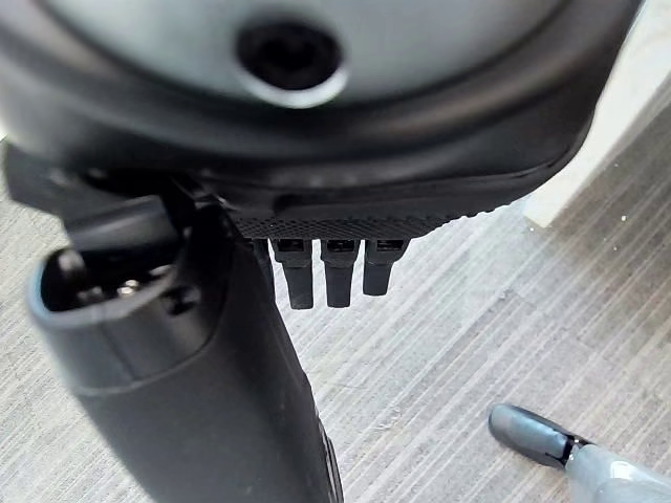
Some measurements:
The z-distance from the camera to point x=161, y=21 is 4 centimetres.
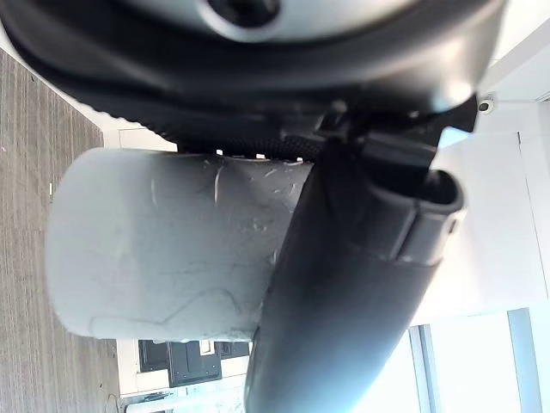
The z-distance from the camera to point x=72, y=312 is 9 centimetres.
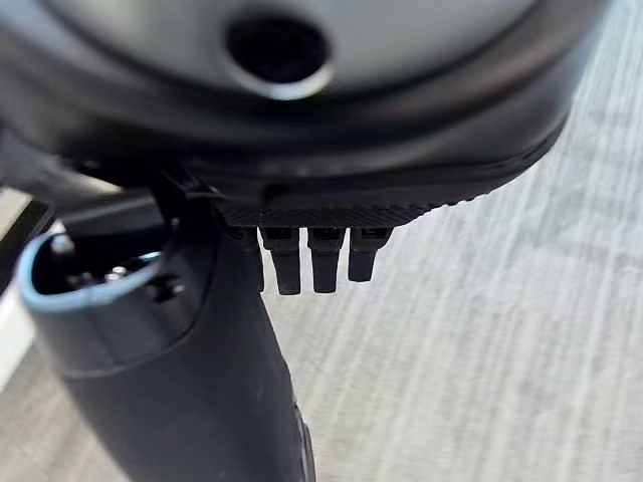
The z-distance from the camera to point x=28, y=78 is 4 centimetres.
